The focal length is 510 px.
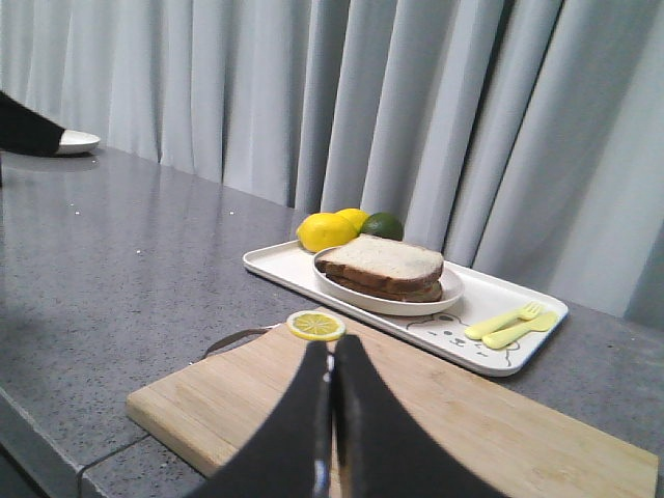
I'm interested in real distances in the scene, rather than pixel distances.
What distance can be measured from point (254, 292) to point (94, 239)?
0.263 metres

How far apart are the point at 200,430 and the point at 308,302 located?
0.887 ft

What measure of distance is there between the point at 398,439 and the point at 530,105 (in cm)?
74.7

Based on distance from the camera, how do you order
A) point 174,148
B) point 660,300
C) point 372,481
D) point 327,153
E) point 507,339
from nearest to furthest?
point 372,481 < point 507,339 < point 660,300 < point 327,153 < point 174,148

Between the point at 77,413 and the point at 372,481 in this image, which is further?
the point at 77,413

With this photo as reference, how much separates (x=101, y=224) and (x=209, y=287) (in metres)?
0.271

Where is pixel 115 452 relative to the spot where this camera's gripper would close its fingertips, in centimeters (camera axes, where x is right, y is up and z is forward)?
(-14.4, -11.1, 22.5)

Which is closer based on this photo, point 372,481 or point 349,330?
point 372,481

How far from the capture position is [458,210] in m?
0.830

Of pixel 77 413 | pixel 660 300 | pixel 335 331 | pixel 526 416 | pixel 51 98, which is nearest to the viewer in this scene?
pixel 77 413

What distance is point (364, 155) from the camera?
961 mm

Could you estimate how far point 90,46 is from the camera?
1.356 metres

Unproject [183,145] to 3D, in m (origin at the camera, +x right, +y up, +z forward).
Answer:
(-0.341, 0.214, 1.201)

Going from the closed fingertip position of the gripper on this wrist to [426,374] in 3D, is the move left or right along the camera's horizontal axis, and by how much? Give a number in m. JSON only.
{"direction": "right", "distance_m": 0.084}

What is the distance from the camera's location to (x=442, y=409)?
15.96 inches

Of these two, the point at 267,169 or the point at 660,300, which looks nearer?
the point at 660,300

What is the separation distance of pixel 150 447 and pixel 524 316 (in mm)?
459

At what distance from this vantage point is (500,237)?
79.0 cm

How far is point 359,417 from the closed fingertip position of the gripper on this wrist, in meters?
0.037

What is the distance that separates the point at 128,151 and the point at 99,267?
81.3 cm

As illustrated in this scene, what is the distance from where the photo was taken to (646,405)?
48.9cm

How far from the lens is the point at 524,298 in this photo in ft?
2.298

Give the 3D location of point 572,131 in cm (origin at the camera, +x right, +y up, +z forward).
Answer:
(34.9, 15.2, 73.8)

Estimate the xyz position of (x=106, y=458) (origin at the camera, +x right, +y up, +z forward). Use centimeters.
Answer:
(-14.5, -14.5, 33.7)

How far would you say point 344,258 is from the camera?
633 mm

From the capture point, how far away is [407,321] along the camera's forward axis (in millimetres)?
586

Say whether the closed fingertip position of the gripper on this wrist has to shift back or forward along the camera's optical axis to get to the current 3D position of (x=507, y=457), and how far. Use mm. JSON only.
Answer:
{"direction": "forward", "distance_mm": 245}
